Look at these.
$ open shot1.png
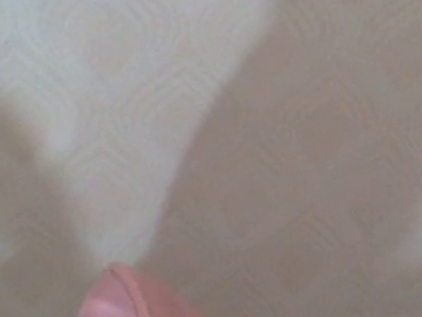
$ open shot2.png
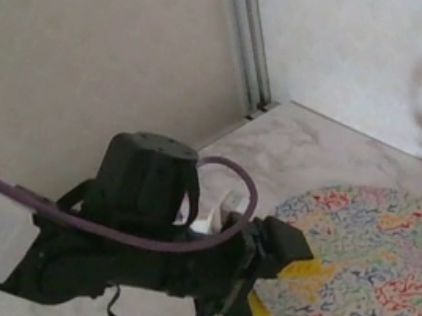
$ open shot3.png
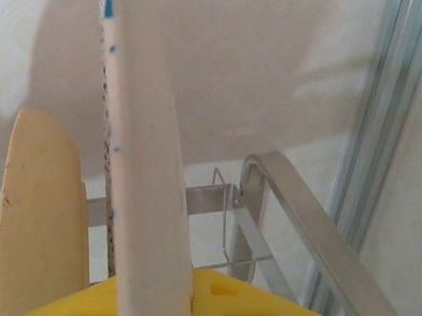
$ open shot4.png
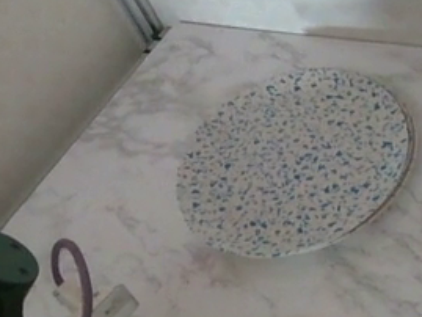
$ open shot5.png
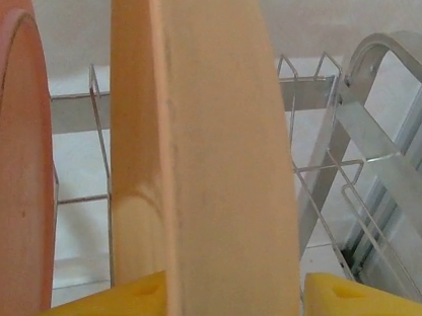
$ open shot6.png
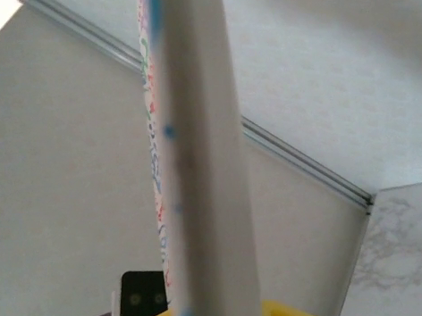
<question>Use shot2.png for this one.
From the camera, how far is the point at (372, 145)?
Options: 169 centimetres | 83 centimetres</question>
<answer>83 centimetres</answer>
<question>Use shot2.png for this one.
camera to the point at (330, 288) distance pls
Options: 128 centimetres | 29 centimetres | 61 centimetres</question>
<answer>61 centimetres</answer>
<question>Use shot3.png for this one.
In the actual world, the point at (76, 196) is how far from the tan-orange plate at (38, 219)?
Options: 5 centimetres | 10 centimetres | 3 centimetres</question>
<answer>3 centimetres</answer>
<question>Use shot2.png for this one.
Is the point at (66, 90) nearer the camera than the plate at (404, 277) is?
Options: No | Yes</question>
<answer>No</answer>
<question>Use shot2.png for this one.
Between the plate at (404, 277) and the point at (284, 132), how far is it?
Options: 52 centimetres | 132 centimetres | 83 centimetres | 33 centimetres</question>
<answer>33 centimetres</answer>
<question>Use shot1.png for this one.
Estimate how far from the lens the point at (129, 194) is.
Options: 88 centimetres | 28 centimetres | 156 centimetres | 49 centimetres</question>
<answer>28 centimetres</answer>
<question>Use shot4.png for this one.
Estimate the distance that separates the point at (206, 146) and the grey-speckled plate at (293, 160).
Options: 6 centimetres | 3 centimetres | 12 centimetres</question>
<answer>12 centimetres</answer>
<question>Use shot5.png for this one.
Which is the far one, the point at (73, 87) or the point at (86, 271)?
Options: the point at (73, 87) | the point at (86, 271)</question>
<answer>the point at (86, 271)</answer>
